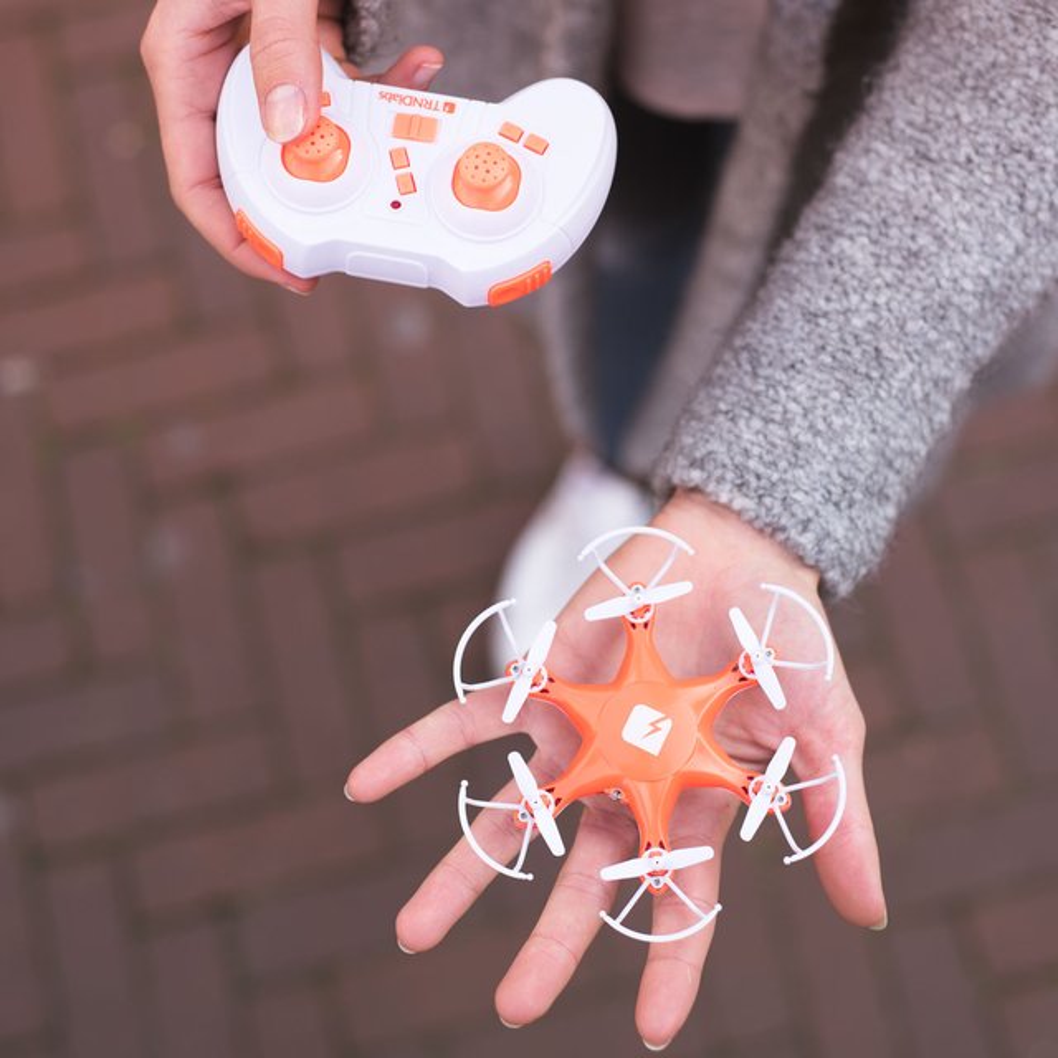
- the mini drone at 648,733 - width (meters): 0.137
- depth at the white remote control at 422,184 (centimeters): 70.7
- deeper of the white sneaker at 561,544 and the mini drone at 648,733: white sneaker
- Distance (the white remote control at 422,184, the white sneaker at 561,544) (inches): 19.5
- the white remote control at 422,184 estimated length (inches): 5.6
